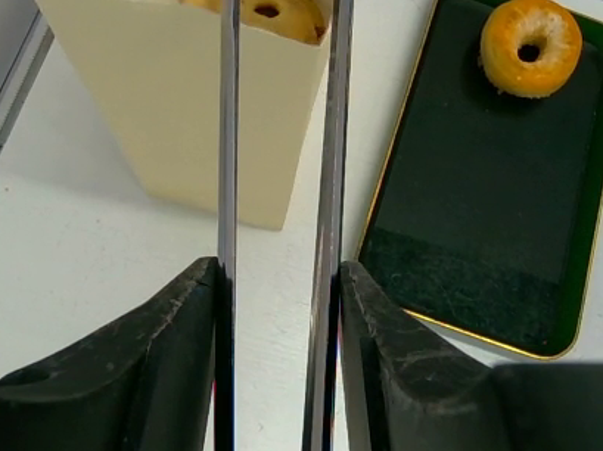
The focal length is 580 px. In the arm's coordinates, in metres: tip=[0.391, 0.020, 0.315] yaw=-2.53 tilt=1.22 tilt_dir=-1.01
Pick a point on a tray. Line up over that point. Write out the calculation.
Tray: at (479, 229)
Spot straight below the gripper: (239, 361)
Offset right in the image ~ 0.192 m
Offset up in the image ~ 0.107 m
Image right, in the arm's axes = (cos(yaw), sin(yaw)) = (cos(-2.53), sin(-2.53)) = (-0.819, -0.574)
Image up, in the arm's axes = (-sin(yaw), cos(yaw)) = (0.574, -0.819)
Move = offset right * image right + offset up * image up = 0.192 * (-0.819, -0.574) + 0.107 * (0.574, -0.819) = (-0.096, -0.198) m
New position = tip + move = (0.391, 0.020) + (-0.096, -0.198) = (0.295, -0.178) m
Distance to move = sqrt((-0.096)**2 + (-0.198)**2) = 0.220 m
Lined up to begin with (within 0.02 m)? 0.220 >= 0.02, so no
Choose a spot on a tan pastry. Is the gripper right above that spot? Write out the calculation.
Tan pastry: at (532, 40)
Spot straight below the gripper: (239, 361)
Offset right in the image ~ 0.242 m
Offset up in the image ~ 0.270 m
Image right, in the arm's axes = (cos(yaw), sin(yaw)) = (cos(-2.53), sin(-2.53)) = (-0.819, -0.574)
Image up, in the arm's axes = (-sin(yaw), cos(yaw)) = (0.574, -0.819)
Move = offset right * image right + offset up * image up = 0.242 * (-0.819, -0.574) + 0.270 * (0.574, -0.819) = (-0.043, -0.360) m
New position = tip + move = (0.391, 0.020) + (-0.043, -0.360) = (0.348, -0.340) m
Distance to move = sqrt((-0.043)**2 + (-0.360)**2) = 0.363 m
Lined up (within 0.02 m)? 0.363 >= 0.02, so no
